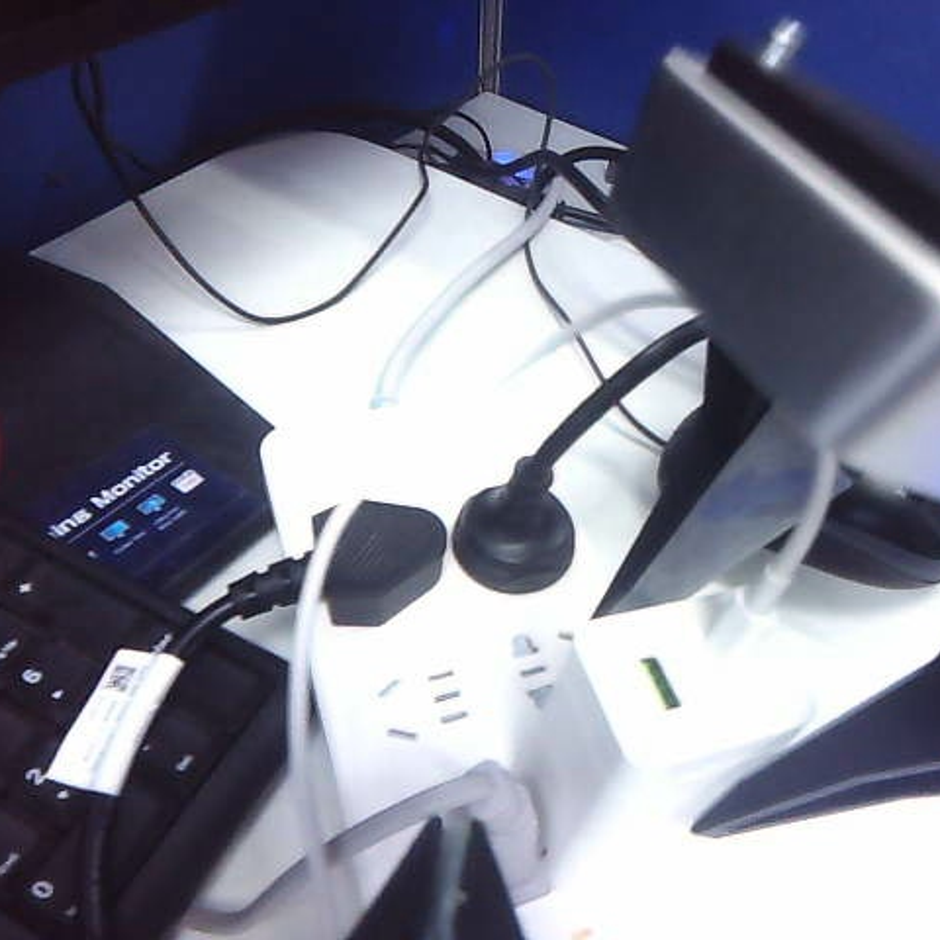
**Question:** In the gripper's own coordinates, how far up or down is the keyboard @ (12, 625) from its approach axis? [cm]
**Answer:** Move 7.6 centimetres down.

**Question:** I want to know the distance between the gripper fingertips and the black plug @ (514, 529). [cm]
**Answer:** Something like 16.5 centimetres.

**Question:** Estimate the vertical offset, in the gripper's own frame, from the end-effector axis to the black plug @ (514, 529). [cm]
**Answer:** It's 6.1 centimetres down in the gripper's frame.

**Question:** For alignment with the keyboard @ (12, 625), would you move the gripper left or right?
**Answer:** The answer is left.

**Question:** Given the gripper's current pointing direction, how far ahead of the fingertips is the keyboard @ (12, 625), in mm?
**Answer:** Around 127 millimetres to go.

